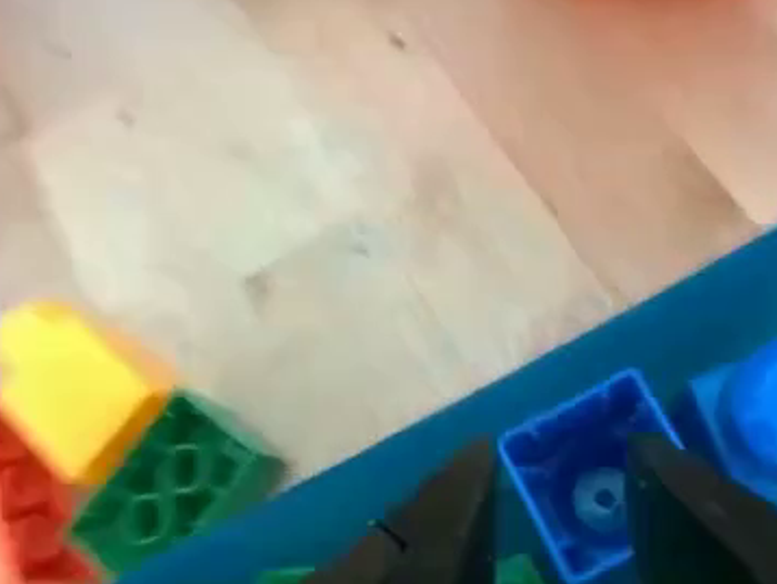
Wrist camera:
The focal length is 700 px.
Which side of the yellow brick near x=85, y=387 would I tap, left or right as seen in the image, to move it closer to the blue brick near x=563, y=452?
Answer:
Left.
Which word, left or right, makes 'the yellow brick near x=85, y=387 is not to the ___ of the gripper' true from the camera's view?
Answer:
Right.
